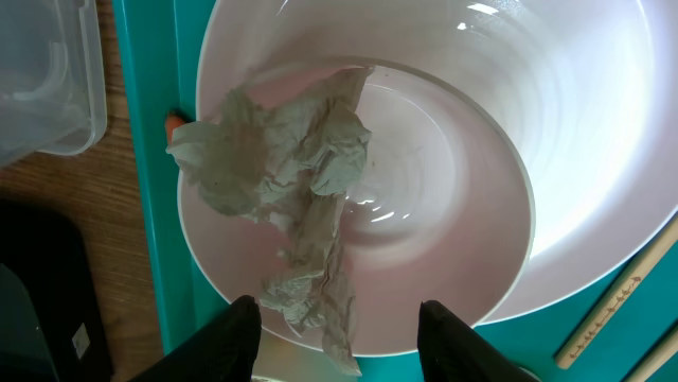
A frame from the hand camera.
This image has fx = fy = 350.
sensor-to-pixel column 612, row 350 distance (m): 0.194
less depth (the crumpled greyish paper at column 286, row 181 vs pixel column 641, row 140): crumpled greyish paper at column 286, row 181
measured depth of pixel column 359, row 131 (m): 0.093
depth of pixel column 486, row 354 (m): 0.063
